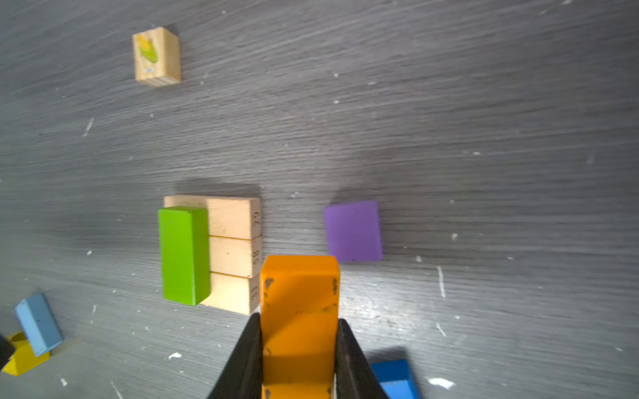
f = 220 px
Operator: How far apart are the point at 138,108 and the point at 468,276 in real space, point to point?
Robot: They're about 26.2 cm apart.
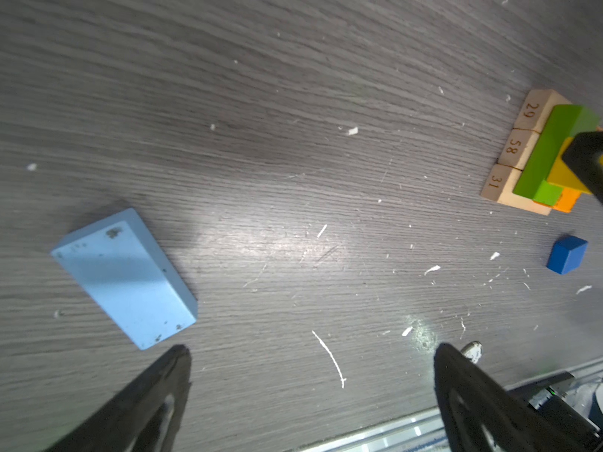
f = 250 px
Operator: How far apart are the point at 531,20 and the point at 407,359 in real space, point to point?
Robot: They're about 26.2 cm apart.
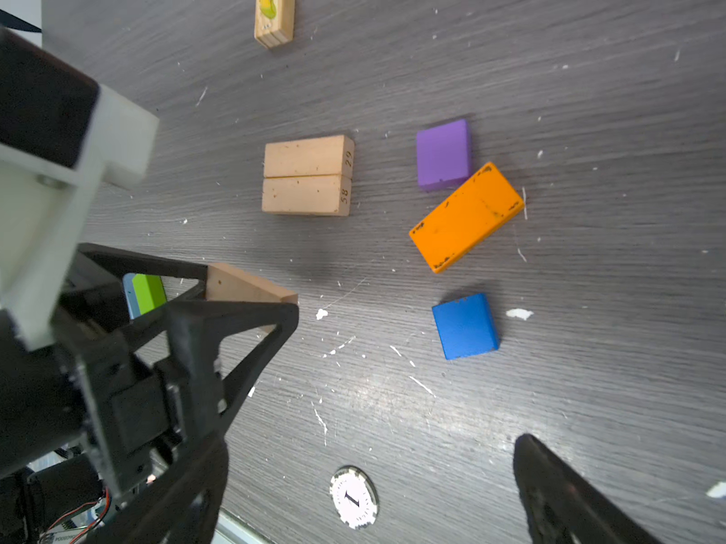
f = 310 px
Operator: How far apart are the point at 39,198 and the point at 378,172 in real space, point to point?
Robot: They're about 16.5 cm apart.
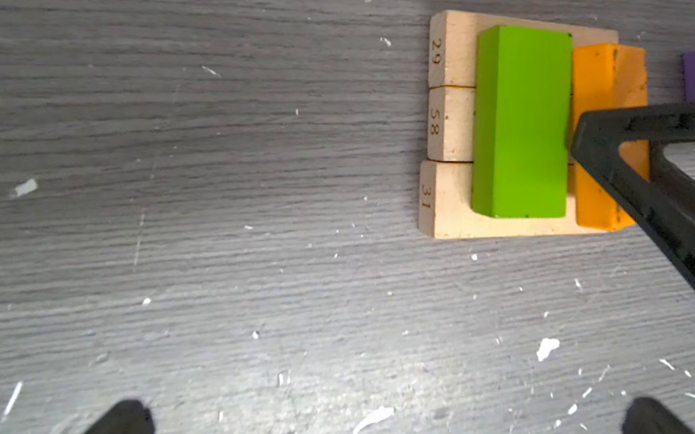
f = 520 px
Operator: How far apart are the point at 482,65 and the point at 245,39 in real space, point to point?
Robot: They're about 8.0 cm apart.
